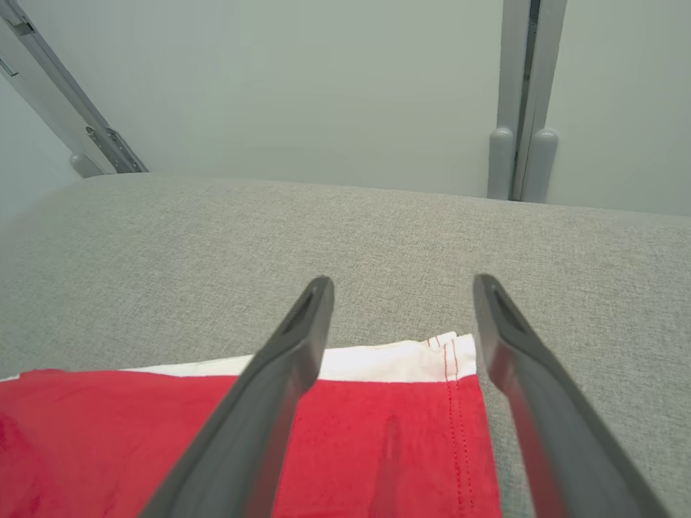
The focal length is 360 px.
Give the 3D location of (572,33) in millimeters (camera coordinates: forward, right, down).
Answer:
(428, 298, -300)

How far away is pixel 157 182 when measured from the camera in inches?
18.26

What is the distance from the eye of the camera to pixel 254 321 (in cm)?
26.1

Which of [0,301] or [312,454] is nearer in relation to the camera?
[312,454]

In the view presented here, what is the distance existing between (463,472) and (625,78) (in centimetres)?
55.3

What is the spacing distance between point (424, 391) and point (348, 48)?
0.567 metres

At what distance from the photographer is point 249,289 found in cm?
28.4

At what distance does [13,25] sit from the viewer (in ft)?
2.592

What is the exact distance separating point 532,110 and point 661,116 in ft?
0.587

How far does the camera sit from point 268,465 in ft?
0.224

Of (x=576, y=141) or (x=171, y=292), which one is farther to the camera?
(x=576, y=141)

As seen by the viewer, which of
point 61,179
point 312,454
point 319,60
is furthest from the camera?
point 61,179

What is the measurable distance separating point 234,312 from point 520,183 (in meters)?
0.581

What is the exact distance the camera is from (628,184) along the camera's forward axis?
21.34 inches

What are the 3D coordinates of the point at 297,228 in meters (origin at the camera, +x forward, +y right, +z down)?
(0.327, -0.043, -0.027)

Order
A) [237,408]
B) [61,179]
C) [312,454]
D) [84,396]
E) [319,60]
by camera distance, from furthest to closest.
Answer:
[61,179] → [319,60] → [84,396] → [312,454] → [237,408]

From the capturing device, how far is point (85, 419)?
0.708 ft

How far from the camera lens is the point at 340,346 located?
0.755ft

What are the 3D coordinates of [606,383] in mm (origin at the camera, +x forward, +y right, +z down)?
(175, 140, 68)

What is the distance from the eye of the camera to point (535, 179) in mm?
607

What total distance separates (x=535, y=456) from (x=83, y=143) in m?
1.116

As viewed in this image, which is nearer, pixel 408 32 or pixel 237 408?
pixel 237 408

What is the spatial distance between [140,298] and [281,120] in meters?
0.542
